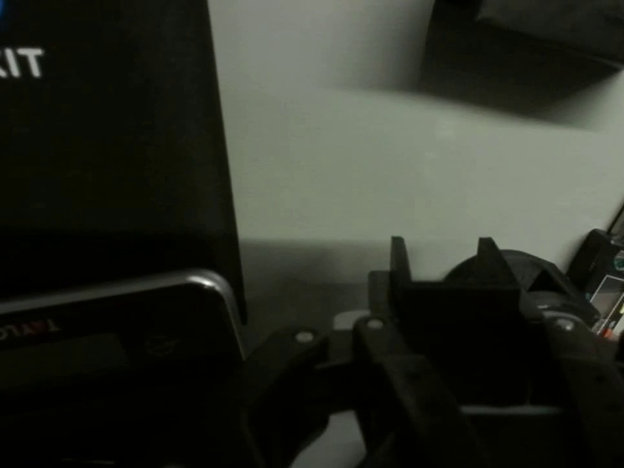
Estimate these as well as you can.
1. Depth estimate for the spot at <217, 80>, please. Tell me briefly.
It's roughly 172 millimeters from the lens.
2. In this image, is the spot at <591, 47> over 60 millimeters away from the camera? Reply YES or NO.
YES
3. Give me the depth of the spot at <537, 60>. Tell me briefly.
It's roughly 175 millimeters from the lens.
